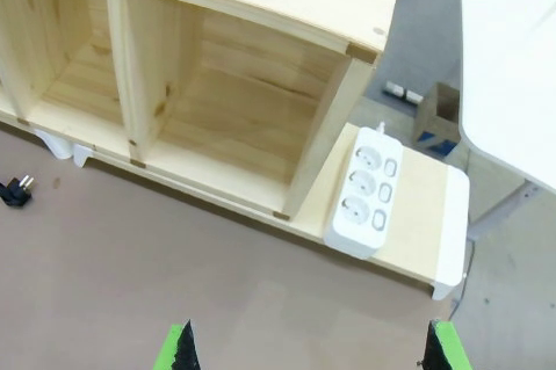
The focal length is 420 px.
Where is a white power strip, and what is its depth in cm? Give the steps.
Location: (362, 210)
Opposite edges: (343, 181), (393, 198)
Apparent size = sqrt((393 - 343)**2 + (198 - 181)**2) = 53 px
Real size ~ 6.9 cm
Distance = focal length * real size / apparent size = 420 * 6.9 / 53 = 54.7 cm
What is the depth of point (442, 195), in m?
0.603
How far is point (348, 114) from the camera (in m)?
0.323
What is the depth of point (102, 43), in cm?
54.2
